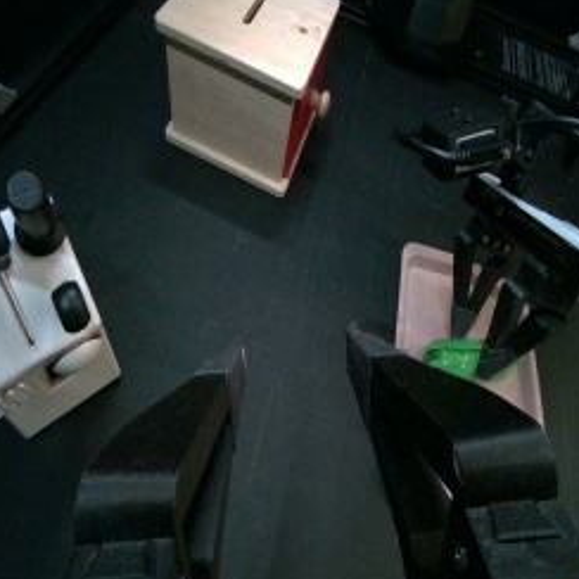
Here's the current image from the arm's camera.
**Question:** Guess how far point (544, 378) is from the lens.
[1] 244 mm
[2] 100 mm
[3] 381 mm
[4] 157 mm
**Answer:** [3] 381 mm

**Question:** Which is the more distant of point (96, 131) and point (169, 368)?
[1] point (169, 368)
[2] point (96, 131)
**Answer:** [2] point (96, 131)

**Question:** how far between point (544, 378) and point (55, 459)
[1] 452 mm
[2] 643 mm
[3] 913 mm
[4] 1298 mm
**Answer:** [1] 452 mm

